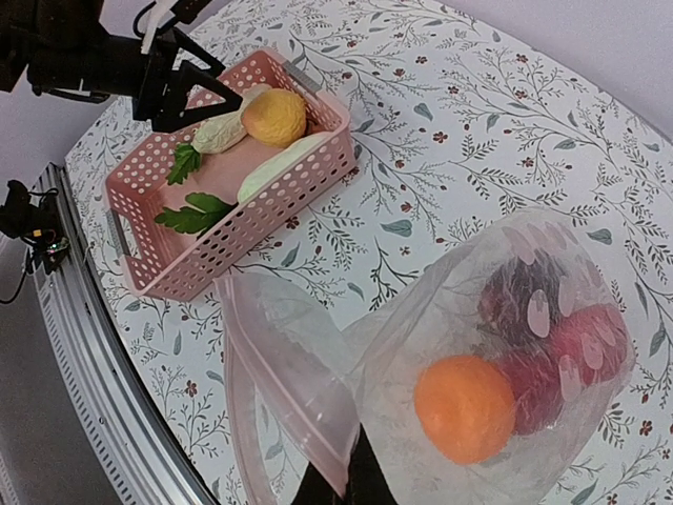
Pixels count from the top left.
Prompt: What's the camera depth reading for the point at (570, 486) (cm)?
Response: 24.0

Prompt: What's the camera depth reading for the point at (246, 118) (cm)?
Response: 39.6

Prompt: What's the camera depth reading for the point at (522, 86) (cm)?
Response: 39.3

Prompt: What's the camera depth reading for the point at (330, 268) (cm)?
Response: 37.6

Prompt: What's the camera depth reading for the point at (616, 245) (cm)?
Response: 30.2

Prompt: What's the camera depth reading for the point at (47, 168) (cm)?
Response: 63.4

